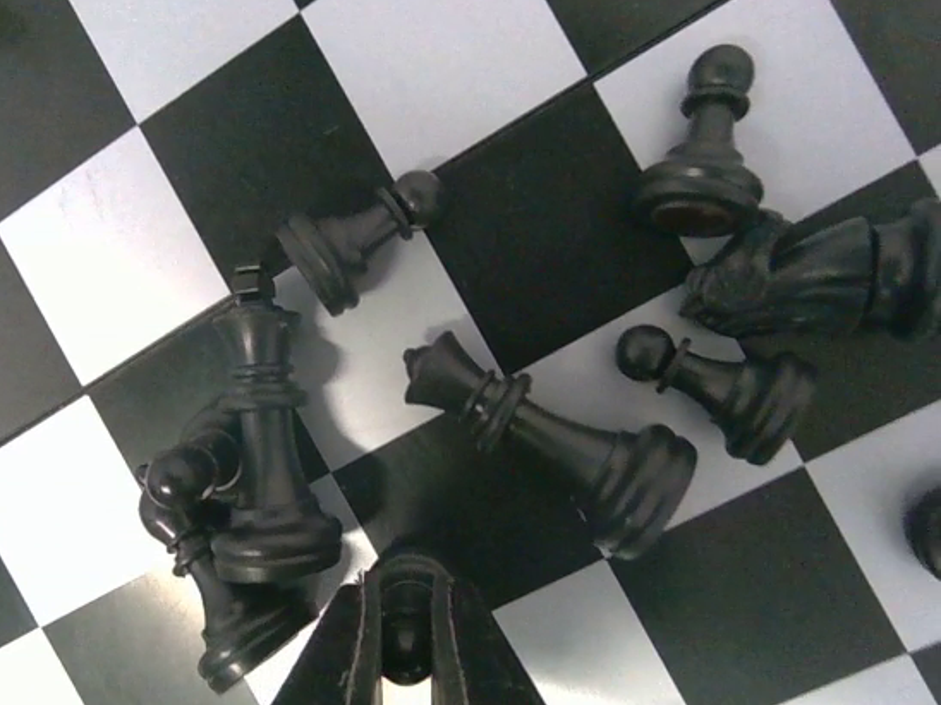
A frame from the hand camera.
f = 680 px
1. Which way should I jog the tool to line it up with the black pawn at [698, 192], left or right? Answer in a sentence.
Aligning the TCP with the black pawn at [698, 192] requires a shift to the right.
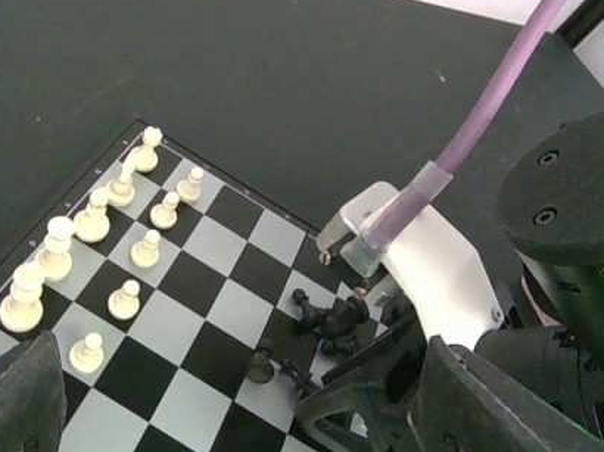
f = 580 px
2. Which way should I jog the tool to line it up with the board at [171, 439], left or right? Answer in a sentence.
Aligning the TCP with the board requires a shift to the left.
